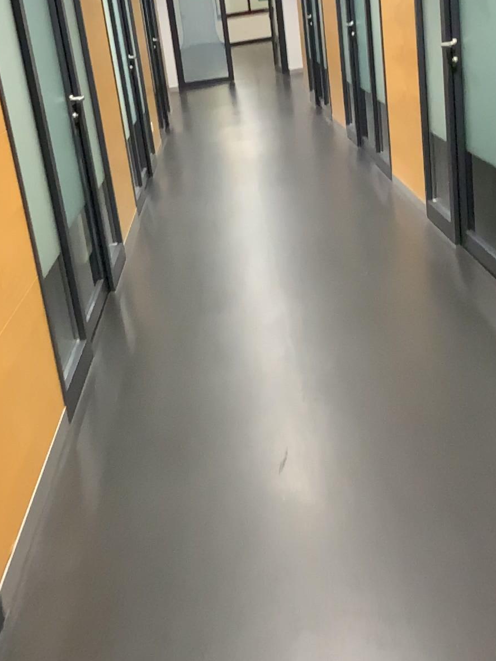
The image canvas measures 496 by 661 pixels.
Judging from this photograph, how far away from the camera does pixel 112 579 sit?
2.34 meters

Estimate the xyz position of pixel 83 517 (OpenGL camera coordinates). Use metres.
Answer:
(-0.49, -0.55, -2.63)

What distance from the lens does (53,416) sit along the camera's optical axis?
3043 mm

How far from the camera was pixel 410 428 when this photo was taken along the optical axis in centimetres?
293

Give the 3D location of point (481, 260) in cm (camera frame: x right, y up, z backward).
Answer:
(114, 34, -439)

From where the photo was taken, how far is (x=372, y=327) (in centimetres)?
379

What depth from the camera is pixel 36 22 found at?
3357 mm

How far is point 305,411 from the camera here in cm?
313

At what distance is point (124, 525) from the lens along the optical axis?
2576 millimetres

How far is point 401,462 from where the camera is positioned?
2733 millimetres

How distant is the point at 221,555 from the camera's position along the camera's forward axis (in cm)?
239

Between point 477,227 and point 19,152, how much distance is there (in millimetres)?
2525

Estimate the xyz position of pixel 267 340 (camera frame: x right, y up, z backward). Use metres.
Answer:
(0.08, -0.04, -3.78)
